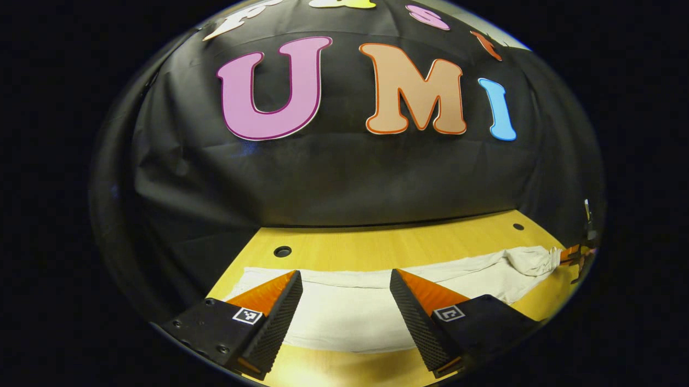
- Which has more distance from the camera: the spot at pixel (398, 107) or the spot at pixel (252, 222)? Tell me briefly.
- the spot at pixel (252, 222)
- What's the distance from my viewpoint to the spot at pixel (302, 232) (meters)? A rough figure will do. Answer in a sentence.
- It's about 0.55 meters away.
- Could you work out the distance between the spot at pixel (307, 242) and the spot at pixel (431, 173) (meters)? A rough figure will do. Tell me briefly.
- Estimated: 0.43 meters.
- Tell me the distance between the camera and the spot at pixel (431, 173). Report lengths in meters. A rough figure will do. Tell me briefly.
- 0.46 meters, roughly.
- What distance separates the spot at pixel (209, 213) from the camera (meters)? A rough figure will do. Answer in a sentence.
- It's roughly 0.45 meters from the lens.
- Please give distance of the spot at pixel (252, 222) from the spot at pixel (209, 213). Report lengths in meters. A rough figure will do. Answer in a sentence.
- That's roughly 0.17 meters.
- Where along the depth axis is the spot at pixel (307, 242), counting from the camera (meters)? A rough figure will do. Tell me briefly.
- 0.50 meters from the camera.
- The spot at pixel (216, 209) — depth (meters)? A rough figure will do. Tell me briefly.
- Maybe 0.46 meters.
